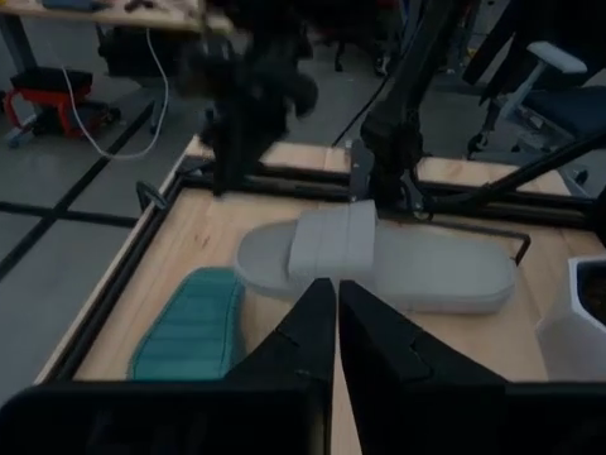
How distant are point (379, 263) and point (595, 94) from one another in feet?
7.54

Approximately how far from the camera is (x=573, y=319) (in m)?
0.40

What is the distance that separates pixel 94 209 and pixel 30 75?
143.8 centimetres

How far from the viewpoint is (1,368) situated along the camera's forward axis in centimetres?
141.0

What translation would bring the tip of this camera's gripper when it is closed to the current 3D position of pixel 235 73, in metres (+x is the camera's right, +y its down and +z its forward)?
(-0.071, -0.162, 0.268)

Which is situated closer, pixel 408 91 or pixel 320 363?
pixel 320 363

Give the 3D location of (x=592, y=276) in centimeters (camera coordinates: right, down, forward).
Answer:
(31.8, 5.3, 44.8)

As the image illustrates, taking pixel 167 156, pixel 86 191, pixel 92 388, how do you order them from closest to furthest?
pixel 92 388 < pixel 86 191 < pixel 167 156

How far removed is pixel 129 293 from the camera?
22.01 inches

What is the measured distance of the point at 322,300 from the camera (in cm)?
9.1

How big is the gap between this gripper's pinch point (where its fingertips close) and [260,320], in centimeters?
44.2

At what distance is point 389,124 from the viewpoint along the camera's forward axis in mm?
618

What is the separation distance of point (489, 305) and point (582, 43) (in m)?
2.23

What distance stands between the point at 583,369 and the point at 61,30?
4296mm

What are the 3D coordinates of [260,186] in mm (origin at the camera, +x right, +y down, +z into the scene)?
(-77, -74, 744)

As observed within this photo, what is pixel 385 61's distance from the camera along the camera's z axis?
11.820ft

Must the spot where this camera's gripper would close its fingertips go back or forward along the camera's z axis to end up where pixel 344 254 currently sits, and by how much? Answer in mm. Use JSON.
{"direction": "forward", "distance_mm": 230}

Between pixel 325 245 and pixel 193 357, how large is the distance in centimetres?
17.3

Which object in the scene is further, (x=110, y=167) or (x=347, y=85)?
(x=347, y=85)

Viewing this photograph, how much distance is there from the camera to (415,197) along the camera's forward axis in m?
0.71

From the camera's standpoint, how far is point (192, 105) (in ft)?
10.44

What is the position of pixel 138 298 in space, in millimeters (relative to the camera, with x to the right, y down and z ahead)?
(-225, 97, 552)

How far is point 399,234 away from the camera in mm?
413

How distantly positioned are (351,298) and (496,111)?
8.590 ft

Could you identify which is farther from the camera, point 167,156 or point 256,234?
point 167,156

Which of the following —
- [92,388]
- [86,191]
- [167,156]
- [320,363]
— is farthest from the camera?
[167,156]

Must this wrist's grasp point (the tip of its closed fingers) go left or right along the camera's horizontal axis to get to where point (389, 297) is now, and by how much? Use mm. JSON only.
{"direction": "right", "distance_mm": 67}
